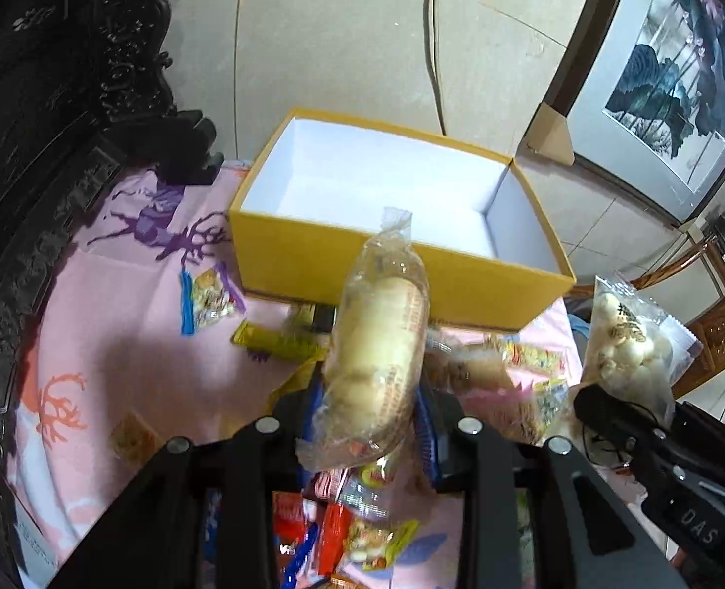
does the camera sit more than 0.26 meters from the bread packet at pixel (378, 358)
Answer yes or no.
no
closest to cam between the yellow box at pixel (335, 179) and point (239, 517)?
point (239, 517)
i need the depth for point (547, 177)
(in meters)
approx. 0.487 meters
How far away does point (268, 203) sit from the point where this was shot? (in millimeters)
approx. 336 millimeters
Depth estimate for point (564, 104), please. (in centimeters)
approx. 31.9 centimeters
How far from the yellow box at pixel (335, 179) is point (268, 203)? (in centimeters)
approx. 14.3 centimeters
